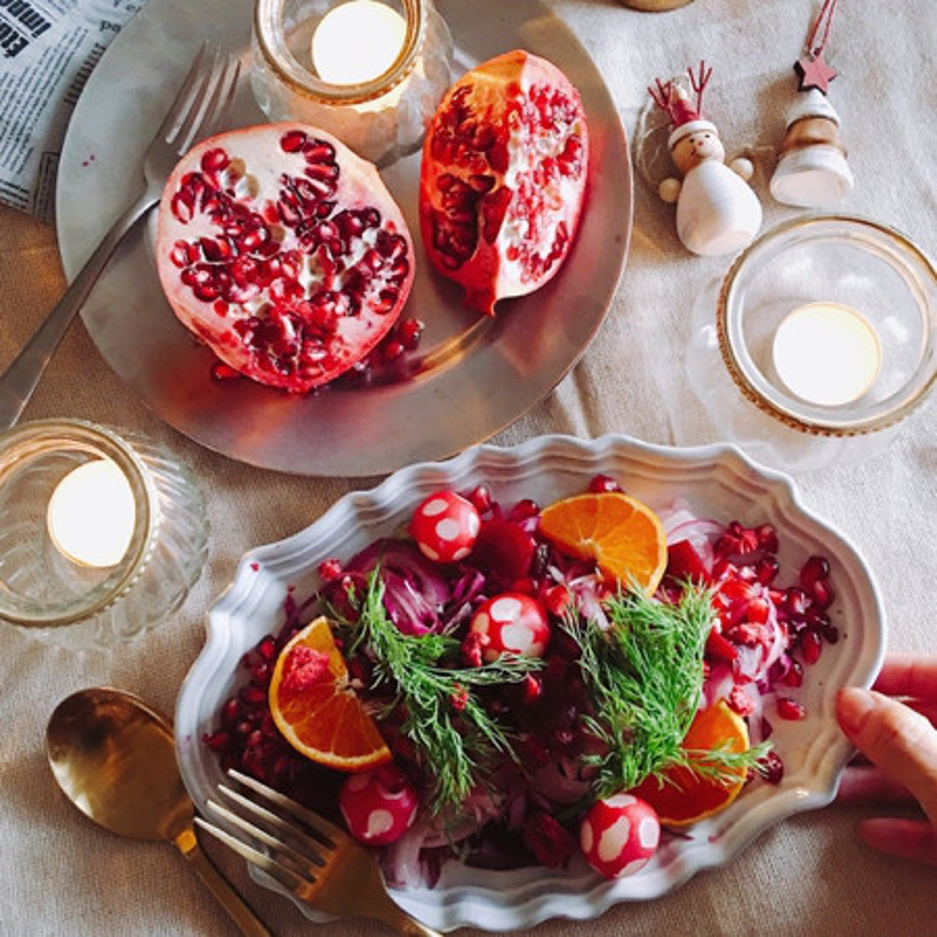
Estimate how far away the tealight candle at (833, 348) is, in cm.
48.1
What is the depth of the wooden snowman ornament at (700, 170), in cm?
49.2
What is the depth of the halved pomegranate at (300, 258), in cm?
45.7
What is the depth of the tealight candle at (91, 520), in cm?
46.9
